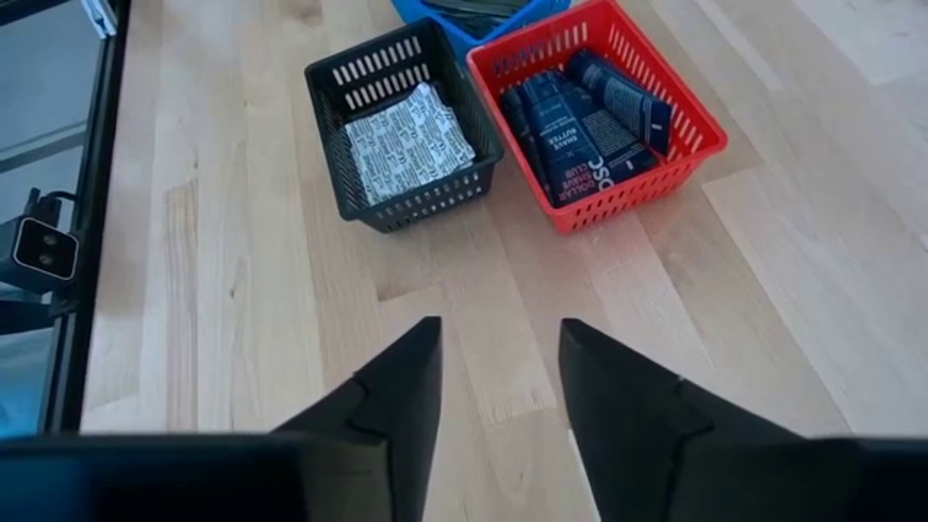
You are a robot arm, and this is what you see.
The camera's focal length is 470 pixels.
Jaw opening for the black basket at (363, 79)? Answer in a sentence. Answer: Edge to edge, the black basket at (363, 79) spans 0.112 meters.
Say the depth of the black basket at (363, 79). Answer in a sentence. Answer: The estimated depth of the black basket at (363, 79) from the camera is 0.384 meters.
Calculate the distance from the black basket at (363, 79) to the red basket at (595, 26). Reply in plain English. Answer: Straight-line distance, the black basket at (363, 79) to the red basket at (595, 26): 0.185 meters.
